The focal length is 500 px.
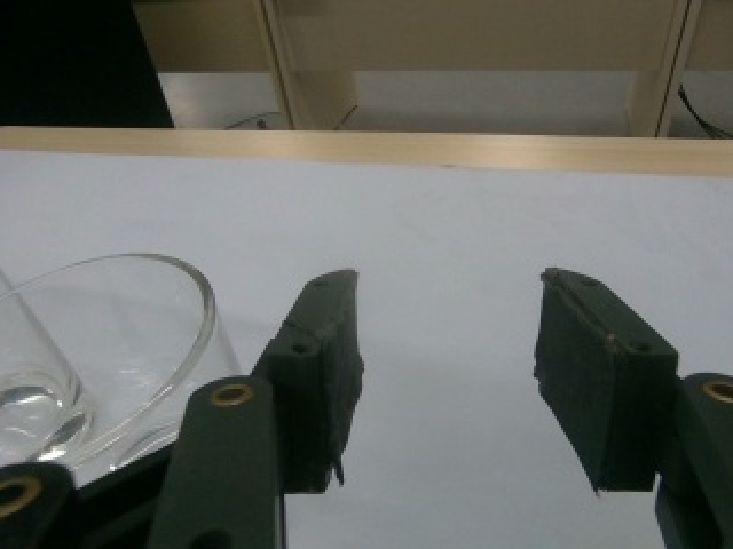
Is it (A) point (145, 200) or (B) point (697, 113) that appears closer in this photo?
(A) point (145, 200)

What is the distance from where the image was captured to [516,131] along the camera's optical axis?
74.50 inches

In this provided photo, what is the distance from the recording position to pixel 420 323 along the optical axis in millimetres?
232

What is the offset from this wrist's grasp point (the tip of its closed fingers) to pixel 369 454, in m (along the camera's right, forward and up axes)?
(-0.016, 0.072, -0.059)

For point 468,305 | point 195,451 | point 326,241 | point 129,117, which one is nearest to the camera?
point 195,451

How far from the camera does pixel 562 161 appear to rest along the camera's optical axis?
36.6 cm

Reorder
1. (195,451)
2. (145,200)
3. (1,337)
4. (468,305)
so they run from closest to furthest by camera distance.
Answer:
1. (195,451)
2. (1,337)
3. (468,305)
4. (145,200)

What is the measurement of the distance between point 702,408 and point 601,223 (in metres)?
0.235

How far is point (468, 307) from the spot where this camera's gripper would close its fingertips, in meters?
0.128

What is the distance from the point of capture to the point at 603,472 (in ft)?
0.242

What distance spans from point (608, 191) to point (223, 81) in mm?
2828

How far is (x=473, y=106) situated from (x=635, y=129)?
707mm

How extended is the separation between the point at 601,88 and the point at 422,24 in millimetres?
1101

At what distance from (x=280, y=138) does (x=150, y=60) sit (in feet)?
3.815

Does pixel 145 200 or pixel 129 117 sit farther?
pixel 129 117

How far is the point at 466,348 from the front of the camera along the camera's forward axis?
0.707 feet

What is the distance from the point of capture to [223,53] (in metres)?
1.730

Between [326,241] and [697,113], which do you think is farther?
[697,113]

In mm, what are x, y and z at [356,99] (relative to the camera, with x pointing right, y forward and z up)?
(-43, 2253, 789)

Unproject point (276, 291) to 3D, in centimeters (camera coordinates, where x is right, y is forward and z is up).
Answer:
(-4.7, 26.5, -0.9)

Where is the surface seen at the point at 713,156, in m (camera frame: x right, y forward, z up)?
(0.254, 0.344, 0.087)

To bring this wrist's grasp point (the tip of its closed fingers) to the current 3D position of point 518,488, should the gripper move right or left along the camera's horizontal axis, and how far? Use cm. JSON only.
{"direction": "right", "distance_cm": 3.4}

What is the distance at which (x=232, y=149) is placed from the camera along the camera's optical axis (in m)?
0.461

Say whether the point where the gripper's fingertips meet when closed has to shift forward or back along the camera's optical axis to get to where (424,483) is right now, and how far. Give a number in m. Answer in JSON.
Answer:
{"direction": "forward", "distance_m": 0.060}

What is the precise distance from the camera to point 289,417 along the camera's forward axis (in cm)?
7.6

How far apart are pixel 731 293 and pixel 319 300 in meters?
0.218

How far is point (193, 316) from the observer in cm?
14.4
